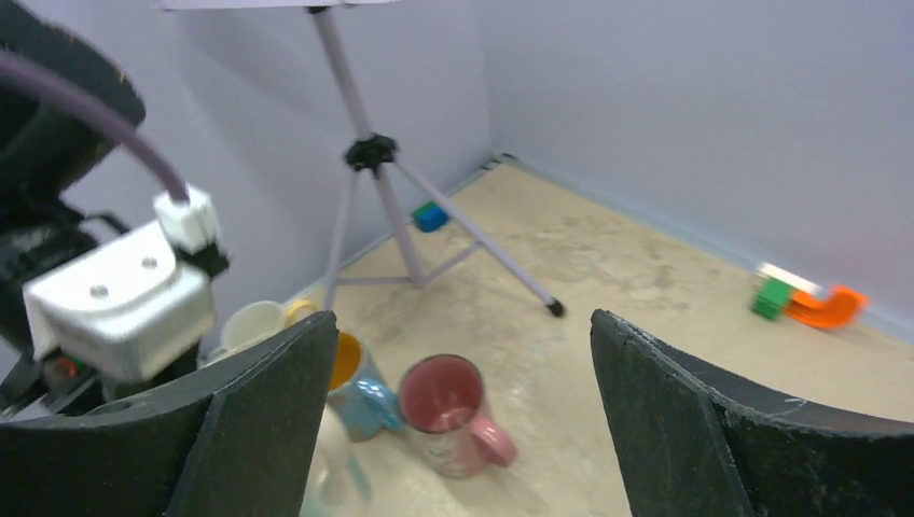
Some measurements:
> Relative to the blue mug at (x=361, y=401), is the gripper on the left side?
nope
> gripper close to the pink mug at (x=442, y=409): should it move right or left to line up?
left
